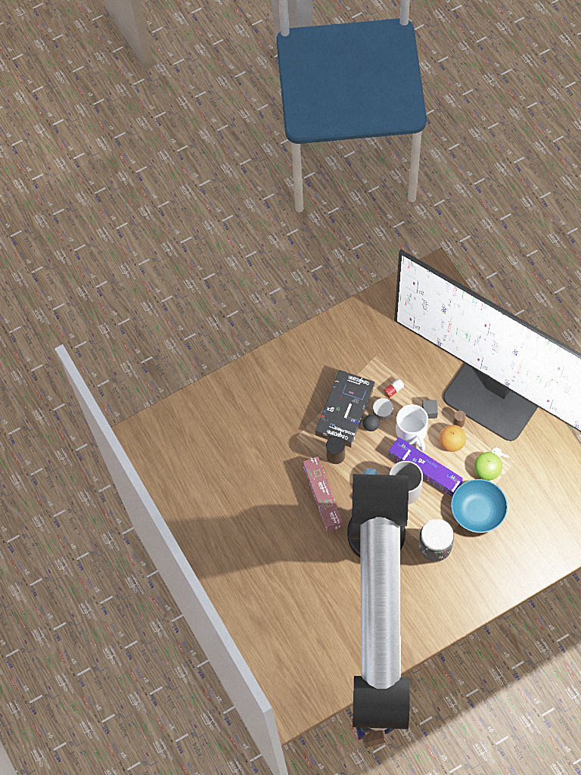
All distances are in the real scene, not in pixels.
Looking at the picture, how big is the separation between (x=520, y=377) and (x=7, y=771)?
71.37 inches

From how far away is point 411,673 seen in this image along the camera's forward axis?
172.73 inches

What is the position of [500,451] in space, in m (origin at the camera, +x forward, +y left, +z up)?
(3.766, -0.532, -0.162)

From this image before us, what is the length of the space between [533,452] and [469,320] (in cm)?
44.5

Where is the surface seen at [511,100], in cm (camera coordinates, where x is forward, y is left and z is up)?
(514.1, -76.3, 99.3)

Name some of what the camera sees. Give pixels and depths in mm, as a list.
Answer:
- cylinder (335, 449): 3704 mm
- box (322, 494): 3699 mm

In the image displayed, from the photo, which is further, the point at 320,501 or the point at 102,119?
the point at 102,119

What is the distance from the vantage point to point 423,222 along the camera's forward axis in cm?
496.7

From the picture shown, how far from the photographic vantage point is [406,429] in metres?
3.797

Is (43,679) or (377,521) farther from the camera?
(43,679)

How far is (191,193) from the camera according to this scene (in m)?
5.042

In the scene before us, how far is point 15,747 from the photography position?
4.344m

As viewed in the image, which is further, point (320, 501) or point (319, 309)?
point (319, 309)

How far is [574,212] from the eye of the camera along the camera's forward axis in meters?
4.963

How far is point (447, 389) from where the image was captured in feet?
12.565

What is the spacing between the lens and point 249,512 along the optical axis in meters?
3.730

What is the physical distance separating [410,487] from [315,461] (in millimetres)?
249

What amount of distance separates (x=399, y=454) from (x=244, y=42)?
2118 millimetres
